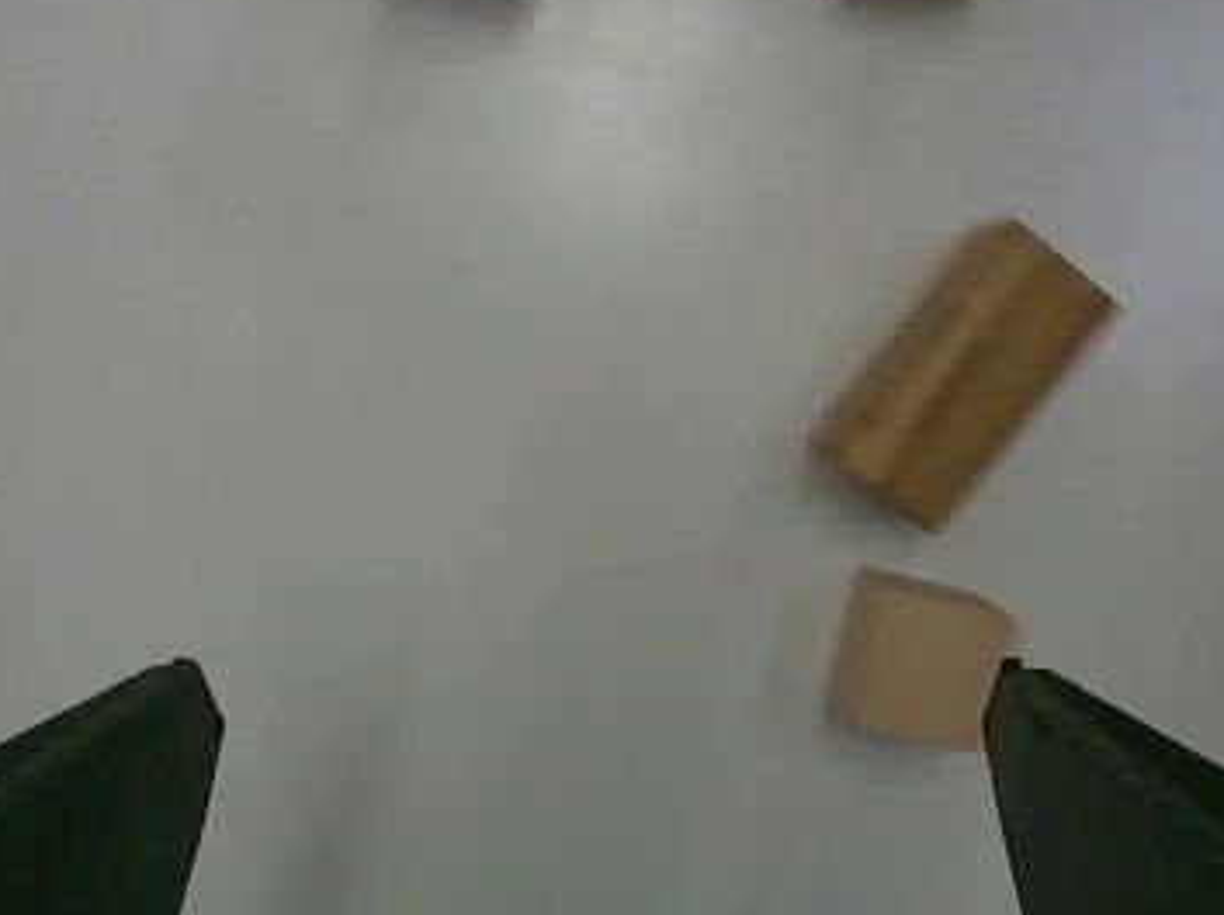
- Could you estimate how far the cube at 917,642 is from the camera? A rough figure will do.
- Around 28cm.
- Would you mind estimating how wide the block at 1010,313 is? A rough figure will do.
- Maybe 3cm.
- How long is the block at 1010,313 in reality? A rough figure will do.
- I'd put the block at 1010,313 at 6cm.
- Depth reading at the block at 1010,313? A rough figure will do.
- Somewhere near 27cm.
